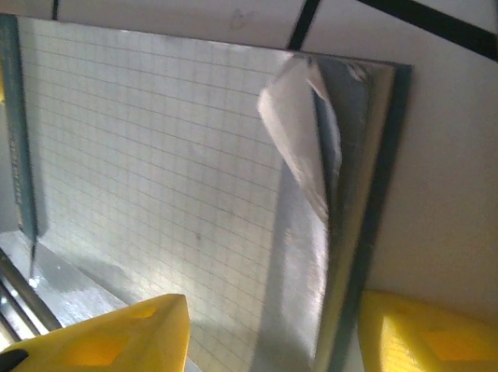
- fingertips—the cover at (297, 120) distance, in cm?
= 5.0
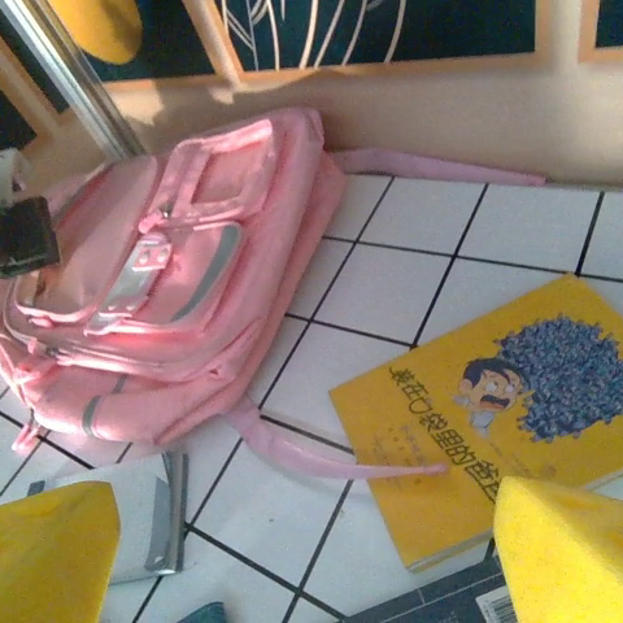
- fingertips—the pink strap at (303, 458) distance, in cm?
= 30.3
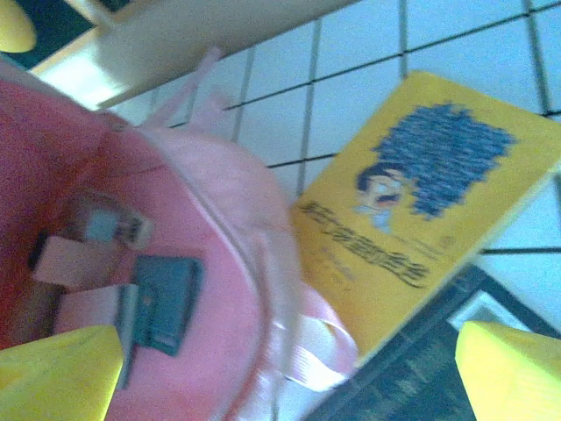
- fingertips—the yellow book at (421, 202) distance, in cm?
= 19.7
